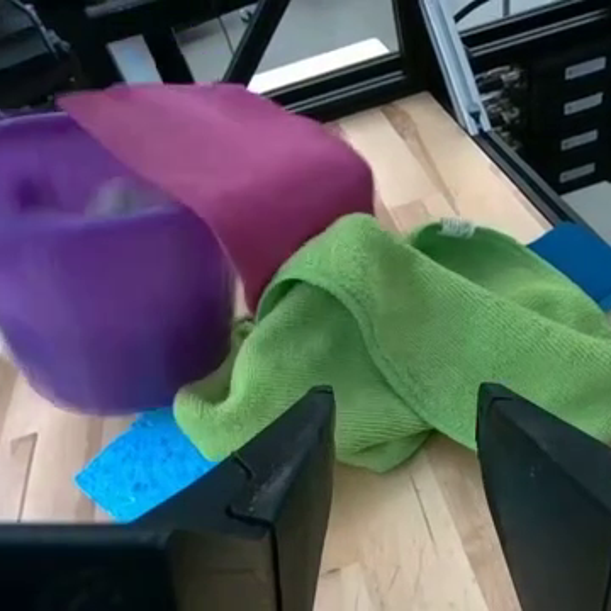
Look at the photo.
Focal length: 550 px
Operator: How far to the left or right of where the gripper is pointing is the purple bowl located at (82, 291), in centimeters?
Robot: 13.6 centimeters left
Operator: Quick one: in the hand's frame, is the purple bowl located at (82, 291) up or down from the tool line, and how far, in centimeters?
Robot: 2.1 centimeters down
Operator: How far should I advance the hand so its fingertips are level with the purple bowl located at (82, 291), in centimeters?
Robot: Approx. 14.0 centimeters
